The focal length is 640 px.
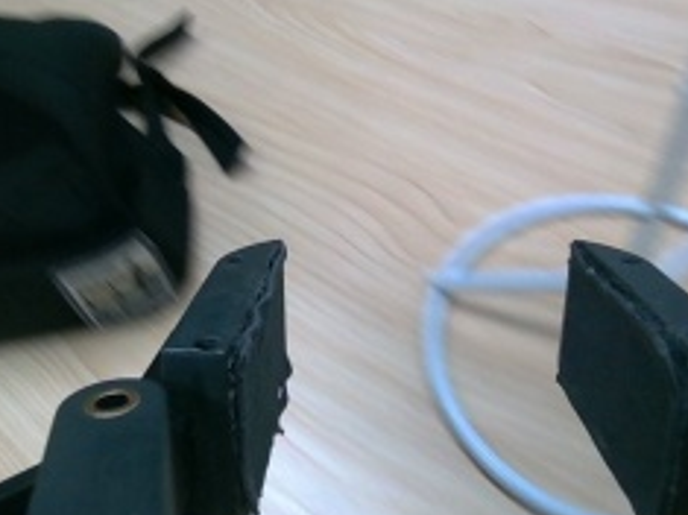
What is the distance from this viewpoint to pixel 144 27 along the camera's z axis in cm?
39.7

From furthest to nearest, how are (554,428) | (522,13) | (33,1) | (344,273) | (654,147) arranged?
1. (33,1)
2. (522,13)
3. (654,147)
4. (344,273)
5. (554,428)

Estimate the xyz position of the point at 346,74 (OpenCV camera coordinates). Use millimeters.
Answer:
(2, -97, 338)

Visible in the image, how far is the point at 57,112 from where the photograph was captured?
213 millimetres

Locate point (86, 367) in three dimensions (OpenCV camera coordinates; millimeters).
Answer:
(-88, 38, 222)

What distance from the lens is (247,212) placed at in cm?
27.1

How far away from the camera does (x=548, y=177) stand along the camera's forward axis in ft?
0.877

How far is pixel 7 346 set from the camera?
0.232 meters

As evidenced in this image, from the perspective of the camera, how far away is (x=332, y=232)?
25.7cm

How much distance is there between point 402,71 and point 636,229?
0.153 metres

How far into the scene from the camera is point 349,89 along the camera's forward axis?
0.329 metres

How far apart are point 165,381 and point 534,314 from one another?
17.1cm

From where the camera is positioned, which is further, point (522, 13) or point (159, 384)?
point (522, 13)

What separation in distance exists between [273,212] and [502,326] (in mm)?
107

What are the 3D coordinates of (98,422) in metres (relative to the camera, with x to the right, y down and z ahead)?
(-0.025, 0.017, 0.065)

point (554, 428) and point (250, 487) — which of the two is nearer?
point (250, 487)

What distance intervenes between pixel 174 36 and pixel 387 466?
0.977ft

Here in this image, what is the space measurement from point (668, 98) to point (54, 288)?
28.1 cm

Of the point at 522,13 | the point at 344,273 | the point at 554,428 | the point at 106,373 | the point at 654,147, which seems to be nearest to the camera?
the point at 554,428

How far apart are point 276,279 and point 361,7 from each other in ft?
1.112

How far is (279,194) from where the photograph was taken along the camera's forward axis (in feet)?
0.904

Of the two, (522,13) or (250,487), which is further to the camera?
(522,13)

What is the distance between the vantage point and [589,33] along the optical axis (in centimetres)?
34.6
